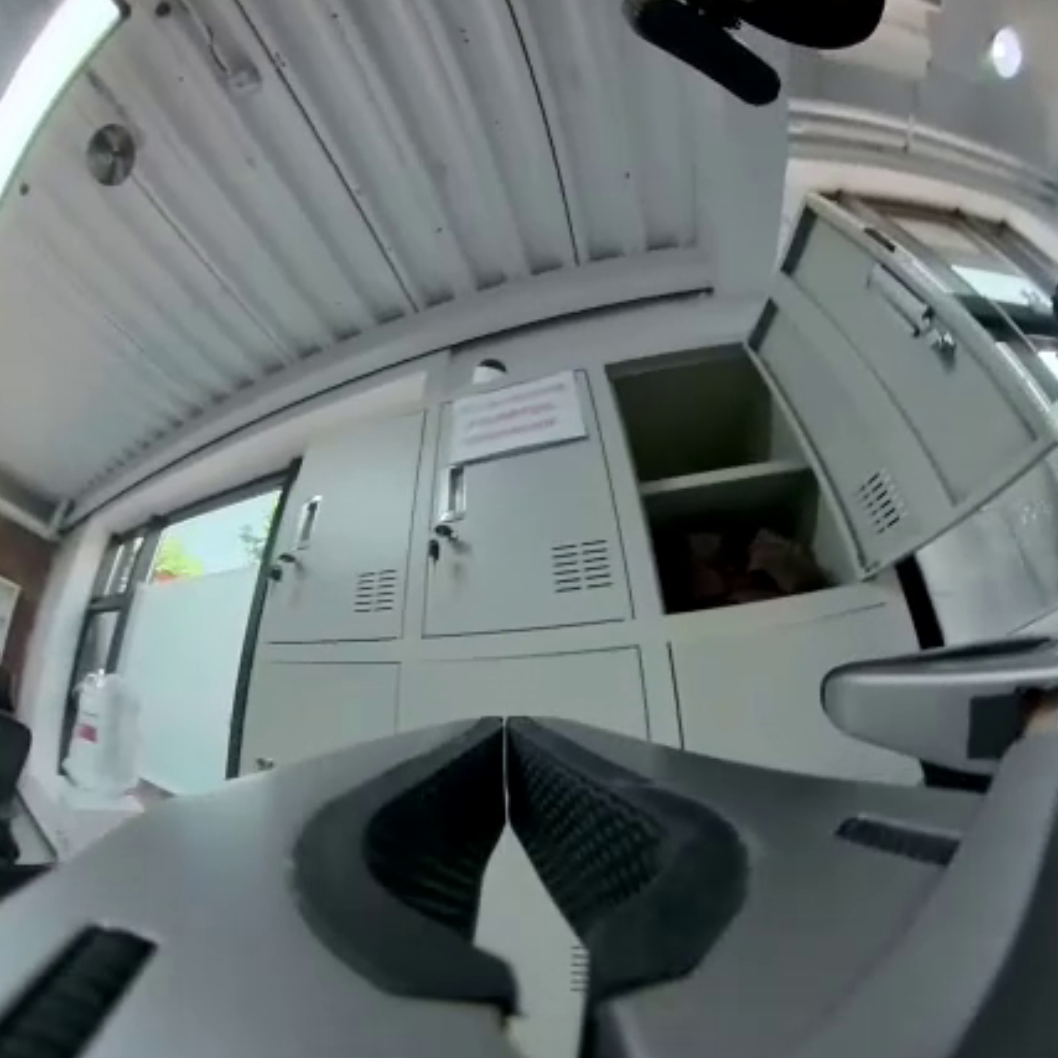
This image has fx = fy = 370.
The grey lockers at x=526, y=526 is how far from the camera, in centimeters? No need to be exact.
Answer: 49cm
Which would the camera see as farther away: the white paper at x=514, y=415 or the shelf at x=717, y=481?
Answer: The white paper
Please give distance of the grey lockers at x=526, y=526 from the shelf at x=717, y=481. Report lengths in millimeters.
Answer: 284mm
